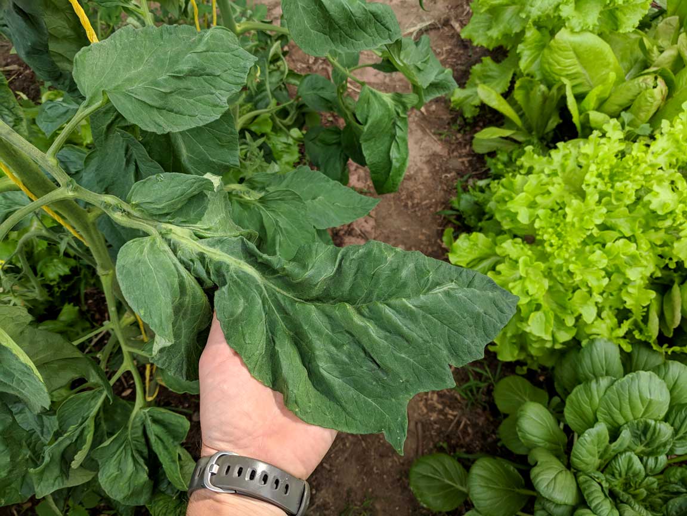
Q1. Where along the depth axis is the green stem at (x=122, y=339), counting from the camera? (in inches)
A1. 21.4 in

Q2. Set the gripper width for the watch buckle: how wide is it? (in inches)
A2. 1.0 in

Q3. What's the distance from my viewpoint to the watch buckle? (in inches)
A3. 17.8 in

